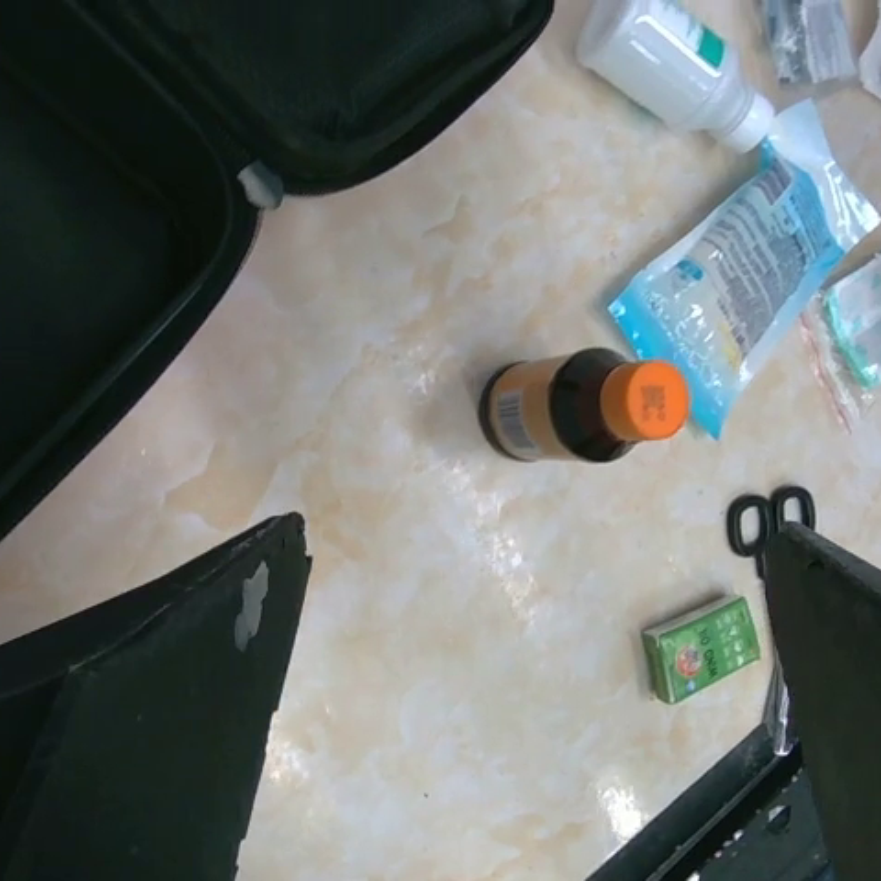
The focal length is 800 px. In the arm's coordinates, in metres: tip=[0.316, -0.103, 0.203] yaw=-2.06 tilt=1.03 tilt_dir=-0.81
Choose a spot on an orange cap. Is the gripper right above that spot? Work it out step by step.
Orange cap: at (648, 399)
Going straight down, the gripper lands at: (310, 522)
Error right in the picture ≈ 0.094 m
Error up in the picture ≈ 0.044 m
Picture right, in the arm's axes = (cos(yaw), sin(yaw)) = (cos(-2.06), sin(-2.06)) = (-0.470, -0.883)
Picture up, in the arm's axes = (-sin(yaw), cos(yaw)) = (0.883, -0.470)
Move = error right × picture right + error up × picture up = 0.094 × (-0.470, -0.883) + 0.044 × (0.883, -0.470) = (-0.005, -0.104) m
Goal = tip + move = (0.316, -0.103) + (-0.005, -0.104) = (0.311, -0.207) m
Length of the move = √((-0.005)² + (-0.104)²) = 0.104 m
Lined up (within 0.02 m)? 0.104 ≥ 0.02, so no
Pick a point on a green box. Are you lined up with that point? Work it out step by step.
Green box: at (702, 646)
Going straight down, the gripper lands at: (310, 522)
Error right in the picture ≈ 0.190 m
Error up in the picture ≈ -0.062 m
Picture right, in the arm's axes = (cos(yaw), sin(yaw)) = (cos(-2.06), sin(-2.06)) = (-0.470, -0.883)
Picture up, in the arm's axes = (-sin(yaw), cos(yaw)) = (0.883, -0.470)
Move = error right × picture right + error up × picture up = 0.190 × (-0.470, -0.883) + (-0.062) × (0.883, -0.470) = (-0.144, -0.139) m
Goal = tip + move = (0.316, -0.103) + (-0.144, -0.139) = (0.172, -0.242) m
Length of the move = √((-0.144)² + (-0.139)²) = 0.200 m
Lined up (within 0.02 m)? 0.200 ≥ 0.02, so no
